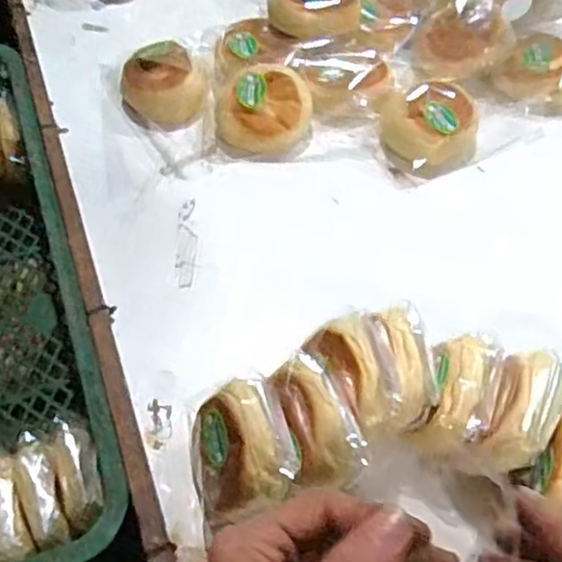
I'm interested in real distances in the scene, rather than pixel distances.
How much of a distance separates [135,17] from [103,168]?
0.271 metres

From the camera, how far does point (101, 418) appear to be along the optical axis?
0.529 meters

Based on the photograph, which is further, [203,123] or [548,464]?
[203,123]

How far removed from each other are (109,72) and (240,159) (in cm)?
21.5

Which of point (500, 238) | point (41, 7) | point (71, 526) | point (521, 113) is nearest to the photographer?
point (71, 526)

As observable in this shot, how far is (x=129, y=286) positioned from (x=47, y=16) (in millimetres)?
428

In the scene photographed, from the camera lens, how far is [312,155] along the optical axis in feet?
2.239

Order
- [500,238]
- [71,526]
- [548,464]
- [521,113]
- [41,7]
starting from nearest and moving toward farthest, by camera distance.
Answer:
[548,464] → [71,526] → [500,238] → [521,113] → [41,7]

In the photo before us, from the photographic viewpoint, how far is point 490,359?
465 millimetres

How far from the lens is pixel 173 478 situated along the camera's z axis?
0.499m

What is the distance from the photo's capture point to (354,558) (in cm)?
24.8

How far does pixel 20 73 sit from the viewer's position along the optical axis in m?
0.759

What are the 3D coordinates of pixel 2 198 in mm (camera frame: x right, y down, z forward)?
(-334, -99, 793)

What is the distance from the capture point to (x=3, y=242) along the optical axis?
2.558ft

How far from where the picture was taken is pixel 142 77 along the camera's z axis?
0.694 metres

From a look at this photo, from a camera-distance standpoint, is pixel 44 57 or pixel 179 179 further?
pixel 44 57

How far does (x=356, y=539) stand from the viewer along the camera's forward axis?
252 millimetres

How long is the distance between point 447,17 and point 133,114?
0.353 m

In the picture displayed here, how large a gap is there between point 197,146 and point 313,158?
0.118m

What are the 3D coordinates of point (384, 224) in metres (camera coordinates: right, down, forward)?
(0.099, -0.054, 0.641)

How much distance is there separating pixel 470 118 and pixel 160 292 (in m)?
0.344

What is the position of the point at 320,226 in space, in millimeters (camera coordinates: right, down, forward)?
(38, -52, 639)

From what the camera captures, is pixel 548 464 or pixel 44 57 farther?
pixel 44 57
